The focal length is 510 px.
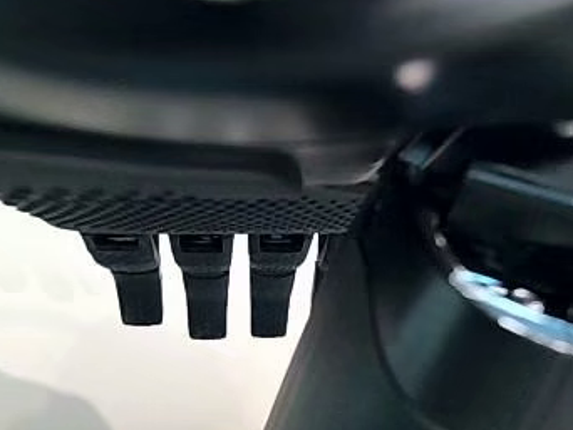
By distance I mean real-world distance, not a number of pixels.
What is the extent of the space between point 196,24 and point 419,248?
0.035 meters

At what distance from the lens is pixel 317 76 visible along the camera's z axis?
0.173 feet

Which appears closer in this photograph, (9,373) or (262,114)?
(262,114)

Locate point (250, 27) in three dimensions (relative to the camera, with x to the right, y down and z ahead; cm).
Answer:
(-0.3, -1.7, 5.0)

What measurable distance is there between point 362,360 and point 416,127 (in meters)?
0.030

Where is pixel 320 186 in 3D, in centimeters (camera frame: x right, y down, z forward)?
(0.5, -0.4, 7.3)

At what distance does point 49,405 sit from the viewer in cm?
24.8

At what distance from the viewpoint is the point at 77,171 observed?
6.1cm

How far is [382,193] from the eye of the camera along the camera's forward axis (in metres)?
0.068

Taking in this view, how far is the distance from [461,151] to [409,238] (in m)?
0.011

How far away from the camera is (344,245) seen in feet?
0.242

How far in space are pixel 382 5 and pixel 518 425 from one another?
0.047m

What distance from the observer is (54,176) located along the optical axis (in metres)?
0.061

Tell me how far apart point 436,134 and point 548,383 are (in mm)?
31

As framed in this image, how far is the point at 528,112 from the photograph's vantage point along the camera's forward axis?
5.8 centimetres

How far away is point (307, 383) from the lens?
75 millimetres

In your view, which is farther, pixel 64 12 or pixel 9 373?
pixel 9 373

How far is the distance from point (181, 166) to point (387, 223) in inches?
1.05

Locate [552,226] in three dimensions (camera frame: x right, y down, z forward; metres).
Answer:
(0.031, 0.002, 0.061)

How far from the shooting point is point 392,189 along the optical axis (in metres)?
0.066
